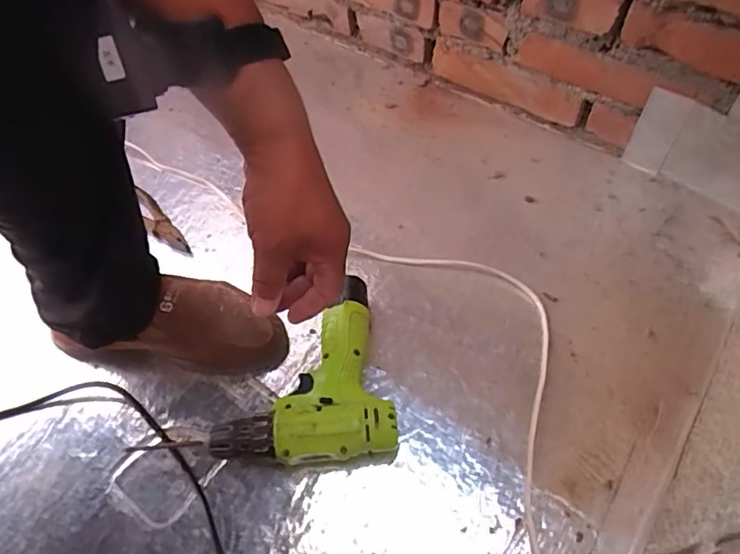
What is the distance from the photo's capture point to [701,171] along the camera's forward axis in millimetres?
641

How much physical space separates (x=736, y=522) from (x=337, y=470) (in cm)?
32.6

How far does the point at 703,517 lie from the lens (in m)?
0.370

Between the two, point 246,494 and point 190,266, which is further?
point 190,266

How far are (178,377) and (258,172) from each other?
0.318 metres

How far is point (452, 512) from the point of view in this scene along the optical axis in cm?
49.0

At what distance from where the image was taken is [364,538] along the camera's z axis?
48.1 cm

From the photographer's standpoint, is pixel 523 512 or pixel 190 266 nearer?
pixel 523 512

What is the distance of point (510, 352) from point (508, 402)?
0.185 feet

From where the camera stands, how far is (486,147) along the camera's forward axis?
2.412 feet

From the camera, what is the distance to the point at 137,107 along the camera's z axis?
1.092 ft

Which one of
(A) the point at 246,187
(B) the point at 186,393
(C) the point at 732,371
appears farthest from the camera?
(B) the point at 186,393

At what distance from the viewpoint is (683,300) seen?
0.587m

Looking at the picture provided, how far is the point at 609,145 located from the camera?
69.9 cm

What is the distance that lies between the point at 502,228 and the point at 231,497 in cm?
43.0

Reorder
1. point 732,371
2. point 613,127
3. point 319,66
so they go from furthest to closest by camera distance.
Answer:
point 319,66 → point 613,127 → point 732,371

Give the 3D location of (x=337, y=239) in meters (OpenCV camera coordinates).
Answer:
(-0.024, -0.027, 0.382)

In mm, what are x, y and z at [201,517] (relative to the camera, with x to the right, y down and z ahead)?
(-158, 225, 494)

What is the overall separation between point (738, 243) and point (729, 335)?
13.5 cm

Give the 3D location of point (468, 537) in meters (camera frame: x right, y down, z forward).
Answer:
(0.088, 0.234, 0.476)

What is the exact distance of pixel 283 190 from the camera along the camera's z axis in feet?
1.152

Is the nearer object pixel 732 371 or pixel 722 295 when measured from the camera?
pixel 732 371

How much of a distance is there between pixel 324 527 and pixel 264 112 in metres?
0.366
